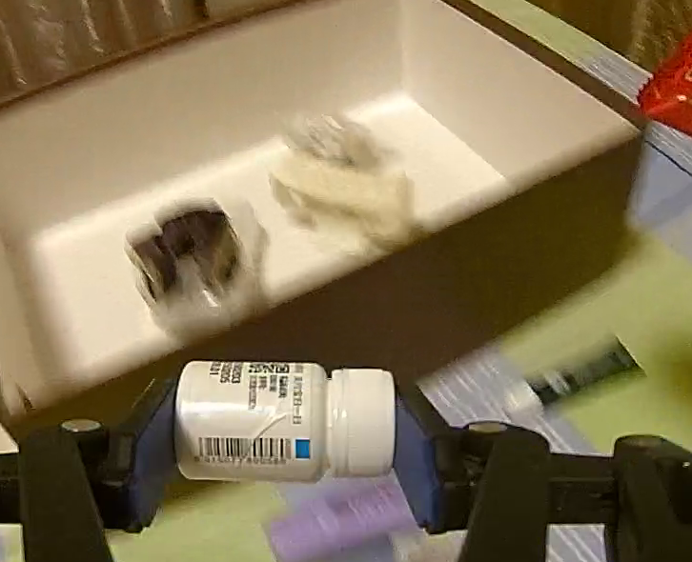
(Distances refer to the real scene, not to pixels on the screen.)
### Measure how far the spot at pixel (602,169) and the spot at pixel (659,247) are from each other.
Approximately 129 mm.

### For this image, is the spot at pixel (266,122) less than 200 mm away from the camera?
No.

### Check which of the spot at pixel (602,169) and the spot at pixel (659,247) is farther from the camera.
The spot at pixel (659,247).

